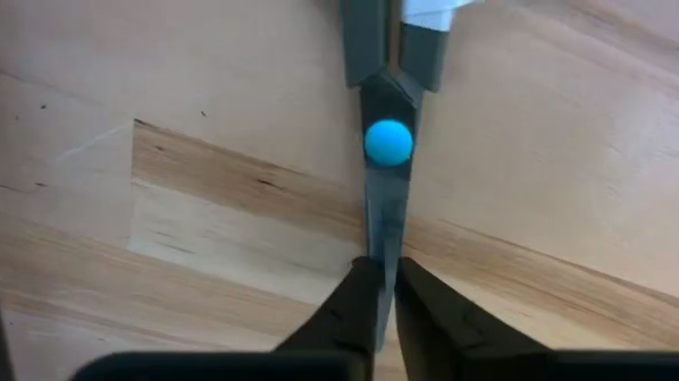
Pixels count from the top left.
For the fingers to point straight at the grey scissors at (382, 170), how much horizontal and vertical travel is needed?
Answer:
left: 0.1 inches, up: 1.3 inches
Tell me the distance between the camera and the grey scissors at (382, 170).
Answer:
3.6 inches
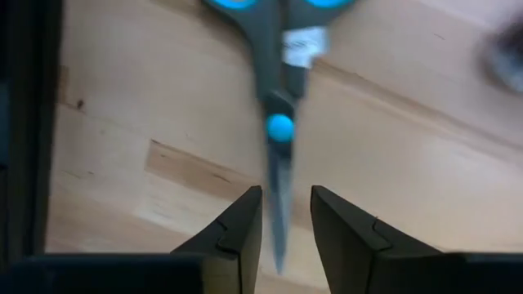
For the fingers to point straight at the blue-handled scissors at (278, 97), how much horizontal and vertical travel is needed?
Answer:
left: 0.2 inches, up: 1.5 inches
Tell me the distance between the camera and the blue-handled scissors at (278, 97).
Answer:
4.2 inches
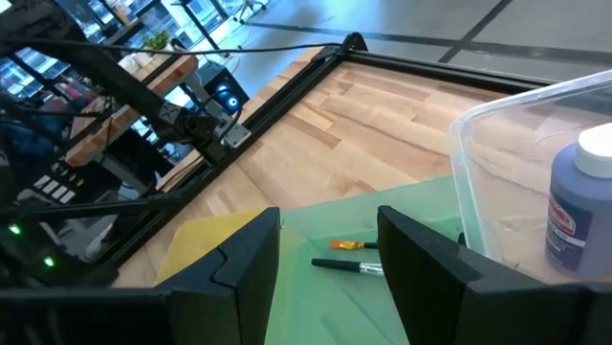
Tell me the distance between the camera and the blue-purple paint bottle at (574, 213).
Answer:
8.3 inches
